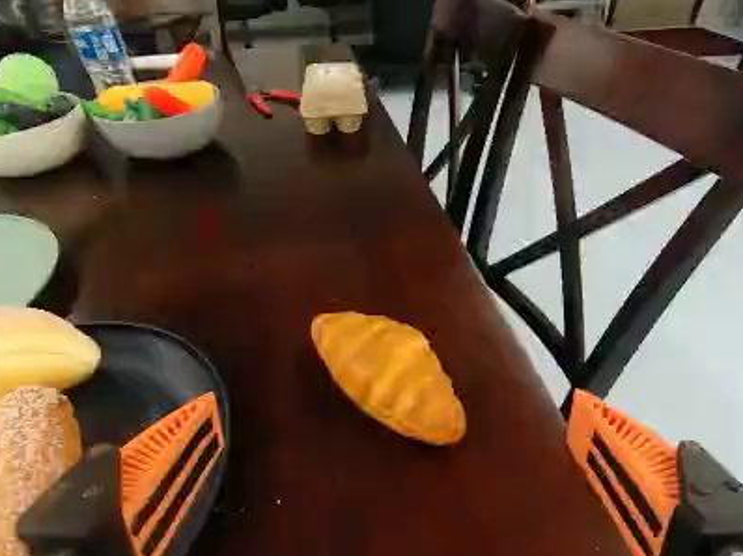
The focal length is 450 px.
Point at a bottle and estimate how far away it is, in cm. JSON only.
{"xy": [92, 28], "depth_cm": 59.9}
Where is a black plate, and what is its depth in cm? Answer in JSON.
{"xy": [150, 372], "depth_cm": 33.1}
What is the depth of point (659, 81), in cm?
47.1
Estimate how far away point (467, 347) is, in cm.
35.4
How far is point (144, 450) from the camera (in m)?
0.140
